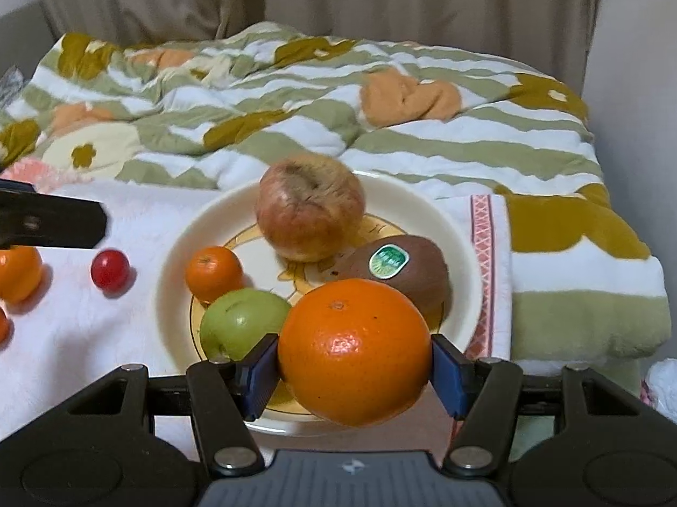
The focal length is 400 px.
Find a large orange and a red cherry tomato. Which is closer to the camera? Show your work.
Large orange: at (353, 348), depth ≈ 11.4 cm
Red cherry tomato: at (111, 268), depth ≈ 25.8 cm
Depths: 11.4 < 25.8
Closer: large orange
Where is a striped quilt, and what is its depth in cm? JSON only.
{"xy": [446, 120], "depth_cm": 77.7}
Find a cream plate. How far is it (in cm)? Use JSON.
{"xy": [395, 207], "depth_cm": 29.0}
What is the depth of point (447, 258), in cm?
25.2
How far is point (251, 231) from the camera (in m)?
0.295
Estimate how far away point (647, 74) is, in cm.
64.9
